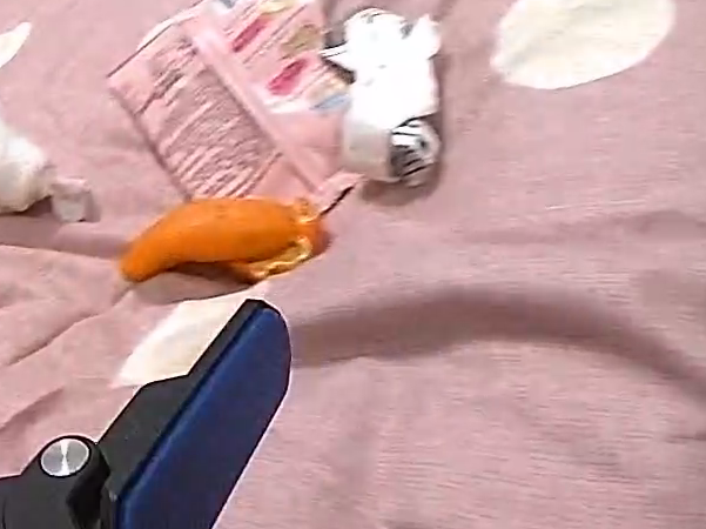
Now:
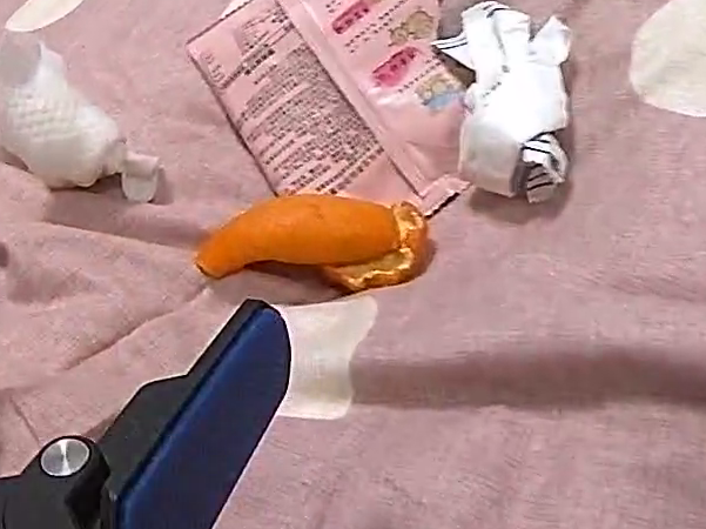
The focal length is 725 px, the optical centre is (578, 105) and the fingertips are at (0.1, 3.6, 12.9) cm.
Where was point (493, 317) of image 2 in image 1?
[369, 287]
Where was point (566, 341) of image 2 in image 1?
[426, 298]
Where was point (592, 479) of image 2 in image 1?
[440, 413]
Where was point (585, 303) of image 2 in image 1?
[445, 265]
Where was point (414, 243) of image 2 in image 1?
[310, 234]
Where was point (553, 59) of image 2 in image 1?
[424, 53]
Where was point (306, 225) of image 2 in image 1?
[213, 226]
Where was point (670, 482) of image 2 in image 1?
[509, 411]
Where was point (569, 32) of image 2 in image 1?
[439, 28]
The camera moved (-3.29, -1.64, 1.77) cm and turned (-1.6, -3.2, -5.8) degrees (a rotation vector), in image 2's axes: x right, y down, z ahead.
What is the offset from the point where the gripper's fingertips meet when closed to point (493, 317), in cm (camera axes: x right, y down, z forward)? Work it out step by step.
Match in image 1: (369, 287)
Lens distortion: too large to triangulate
Estimated depth ≈ 16.6 cm
Right of the camera ≈ -2.0 cm
Down from the camera ≈ 5.0 cm
Offset = (right, down, depth) - fingertips = (-2.0, 5.0, 16.6) - (0.1, 3.6, 12.9) = (-2.1, 1.4, 3.7) cm
Between the fingers? no
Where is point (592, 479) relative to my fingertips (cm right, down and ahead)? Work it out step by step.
Match in image 1: (440, 413)
Lens distortion: too large to triangulate
Estimated depth ≈ 14.0 cm
Right of the camera ≈ 0.3 cm
Down from the camera ≈ 8.0 cm
Offset = (right, down, depth) - fingertips = (0.3, 8.0, 14.0) - (0.1, 3.6, 12.9) = (0.2, 4.4, 1.1) cm
Between the fingers? no
